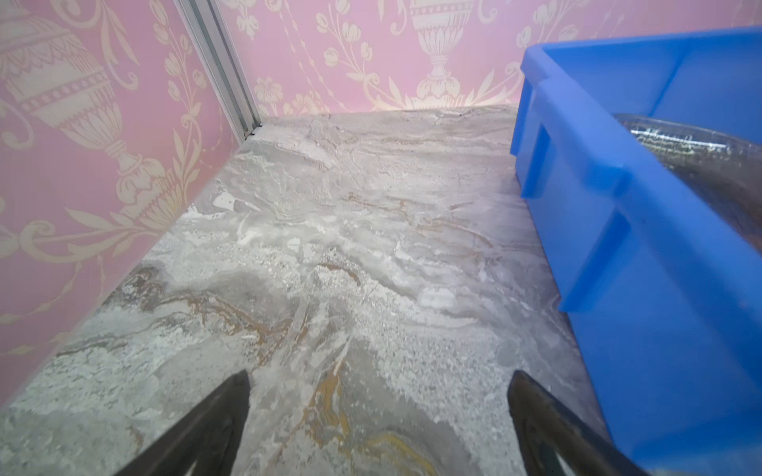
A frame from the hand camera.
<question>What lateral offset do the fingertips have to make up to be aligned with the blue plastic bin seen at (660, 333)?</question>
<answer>Right: 9.5 cm</answer>
